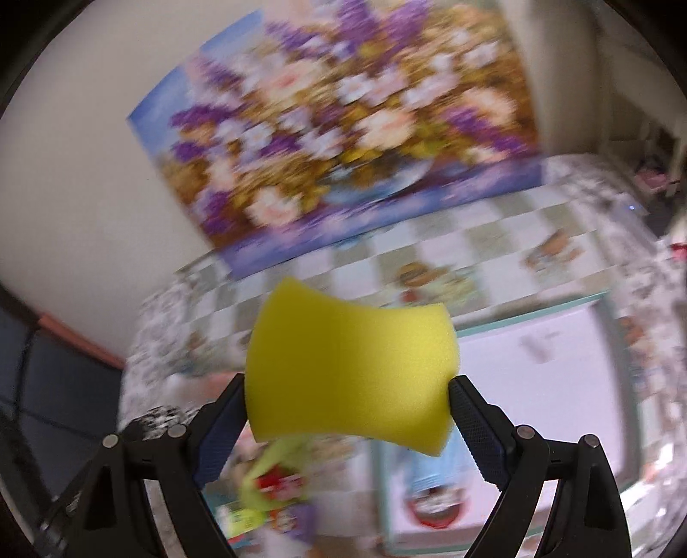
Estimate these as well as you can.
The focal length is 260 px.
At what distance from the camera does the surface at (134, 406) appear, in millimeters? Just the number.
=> 461
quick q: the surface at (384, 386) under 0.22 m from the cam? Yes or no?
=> yes
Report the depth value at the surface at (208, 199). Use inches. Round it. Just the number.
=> 14
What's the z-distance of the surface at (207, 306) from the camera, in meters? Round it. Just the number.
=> 0.49
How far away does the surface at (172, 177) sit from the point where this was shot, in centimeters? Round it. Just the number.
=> 33
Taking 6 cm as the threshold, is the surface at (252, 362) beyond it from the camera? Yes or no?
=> yes
